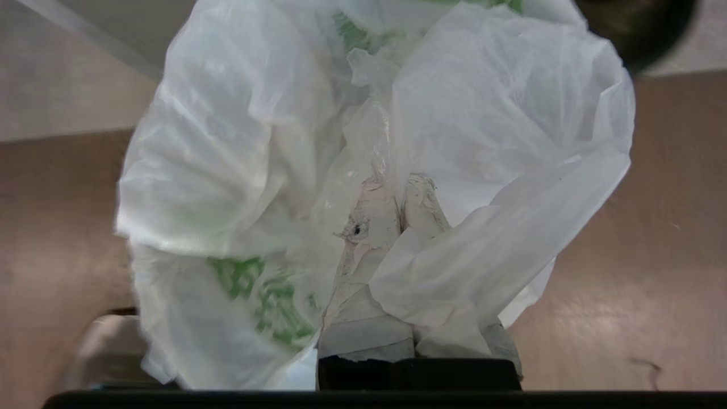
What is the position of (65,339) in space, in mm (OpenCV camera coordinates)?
(-666, 301, 808)

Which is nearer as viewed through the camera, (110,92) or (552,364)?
(552,364)

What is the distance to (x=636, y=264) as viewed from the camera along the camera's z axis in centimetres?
67.1

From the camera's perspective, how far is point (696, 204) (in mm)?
680

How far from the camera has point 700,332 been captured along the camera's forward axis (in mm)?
666

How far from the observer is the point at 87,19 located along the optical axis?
479 millimetres

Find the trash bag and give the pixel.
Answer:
(488, 114)

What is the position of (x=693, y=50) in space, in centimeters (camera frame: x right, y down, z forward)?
(66.3, -31.0, 73.1)

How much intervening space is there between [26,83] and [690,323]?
153.9cm

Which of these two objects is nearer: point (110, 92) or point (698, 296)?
point (698, 296)

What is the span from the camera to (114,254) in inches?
31.89

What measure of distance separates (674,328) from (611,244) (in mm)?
189

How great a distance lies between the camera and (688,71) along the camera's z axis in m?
0.728

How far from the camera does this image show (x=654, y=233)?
0.675 metres

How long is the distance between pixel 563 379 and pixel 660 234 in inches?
12.81

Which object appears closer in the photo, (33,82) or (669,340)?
(669,340)

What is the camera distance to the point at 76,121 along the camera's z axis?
0.860 meters

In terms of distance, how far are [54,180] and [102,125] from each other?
169 millimetres
